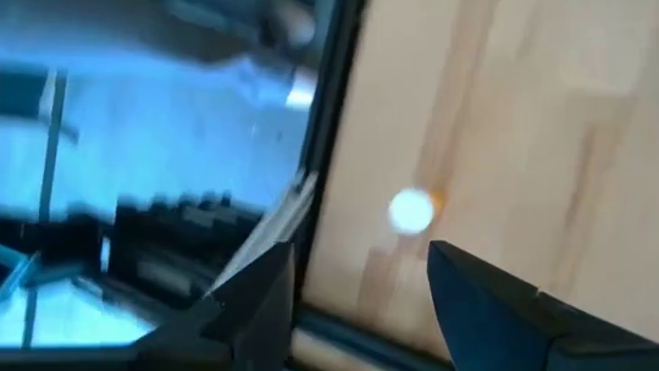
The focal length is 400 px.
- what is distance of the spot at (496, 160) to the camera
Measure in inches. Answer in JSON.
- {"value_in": 11.0}
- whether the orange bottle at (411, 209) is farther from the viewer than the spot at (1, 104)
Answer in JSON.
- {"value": false}
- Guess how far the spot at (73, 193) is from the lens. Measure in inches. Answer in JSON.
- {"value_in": 68.4}
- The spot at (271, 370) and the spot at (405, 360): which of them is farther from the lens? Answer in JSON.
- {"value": "spot at (405, 360)"}
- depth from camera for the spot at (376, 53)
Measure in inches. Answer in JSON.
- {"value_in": 12.4}
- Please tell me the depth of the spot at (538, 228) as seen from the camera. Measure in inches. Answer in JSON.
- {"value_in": 10.6}
